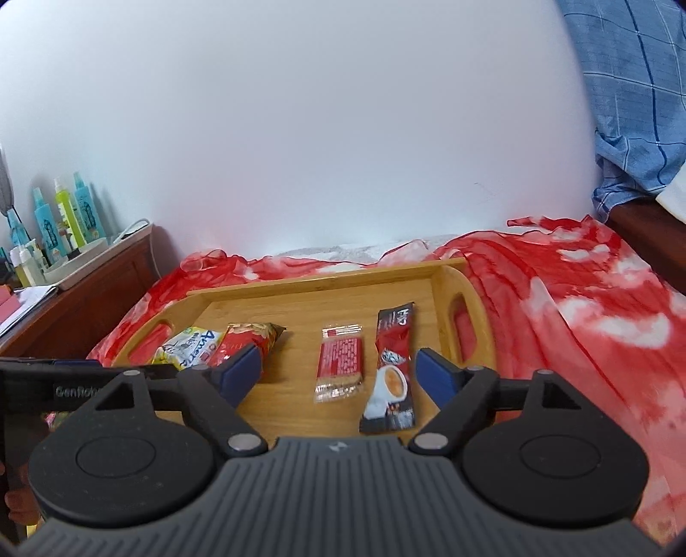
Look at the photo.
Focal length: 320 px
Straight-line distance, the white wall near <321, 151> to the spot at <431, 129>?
In the real scene, the white wall near <321, 151> and the spot at <431, 129> are separated by 20.1 cm, point to point.
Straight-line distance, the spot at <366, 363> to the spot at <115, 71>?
In the real scene, the spot at <366, 363> and the spot at <115, 71> are separated by 83.5 cm, point to point.
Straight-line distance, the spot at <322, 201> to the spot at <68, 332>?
In the real scene, the spot at <322, 201> and the spot at <68, 332> are separated by 53.7 cm, point to point.
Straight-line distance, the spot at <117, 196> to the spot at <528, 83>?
In the real scene, the spot at <117, 196> and the spot at <528, 83> are separated by 95.3 cm, point to point.
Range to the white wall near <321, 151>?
The range from the camera to the white wall near <321, 151> is 55.2 cm.
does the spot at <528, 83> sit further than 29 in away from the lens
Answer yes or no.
No.
